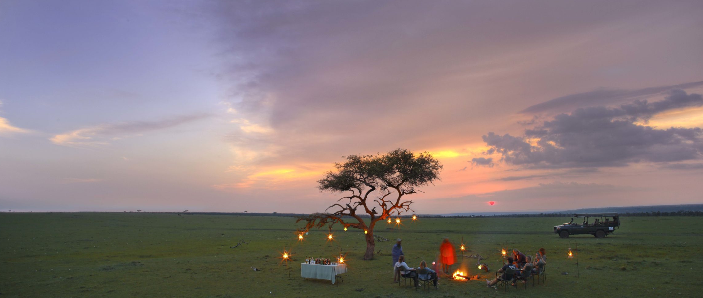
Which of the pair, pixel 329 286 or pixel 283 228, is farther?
pixel 283 228

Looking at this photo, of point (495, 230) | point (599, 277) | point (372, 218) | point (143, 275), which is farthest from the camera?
point (495, 230)

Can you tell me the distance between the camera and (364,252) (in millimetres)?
29476

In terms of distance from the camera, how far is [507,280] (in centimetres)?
1491

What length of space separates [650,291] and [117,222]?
3318 inches

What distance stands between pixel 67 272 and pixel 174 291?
10.1 metres

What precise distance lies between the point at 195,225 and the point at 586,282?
235 feet

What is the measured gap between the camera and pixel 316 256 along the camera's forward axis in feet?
90.9

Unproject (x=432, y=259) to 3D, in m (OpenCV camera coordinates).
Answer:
(5.47, 7.48, 24.80)

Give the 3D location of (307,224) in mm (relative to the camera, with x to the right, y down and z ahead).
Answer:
(-2708, 4733, 23223)

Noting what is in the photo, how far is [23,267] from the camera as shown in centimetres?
2358

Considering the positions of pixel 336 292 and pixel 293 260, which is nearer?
pixel 336 292

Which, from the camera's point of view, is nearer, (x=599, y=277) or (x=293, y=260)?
(x=599, y=277)

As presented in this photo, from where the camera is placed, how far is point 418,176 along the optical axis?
25.7 metres

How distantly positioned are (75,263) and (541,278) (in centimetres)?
2898

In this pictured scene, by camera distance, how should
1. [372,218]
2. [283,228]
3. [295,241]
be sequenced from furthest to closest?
[283,228], [295,241], [372,218]

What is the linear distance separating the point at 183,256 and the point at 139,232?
27993 mm

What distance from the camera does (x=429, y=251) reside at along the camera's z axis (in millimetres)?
28901

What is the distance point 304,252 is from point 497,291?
62.3 ft

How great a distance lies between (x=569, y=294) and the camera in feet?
45.9

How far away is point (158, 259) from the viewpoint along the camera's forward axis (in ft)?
89.6

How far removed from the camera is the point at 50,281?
61.4 ft

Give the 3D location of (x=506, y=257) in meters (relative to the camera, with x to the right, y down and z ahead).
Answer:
(8.81, 6.23, 20.92)
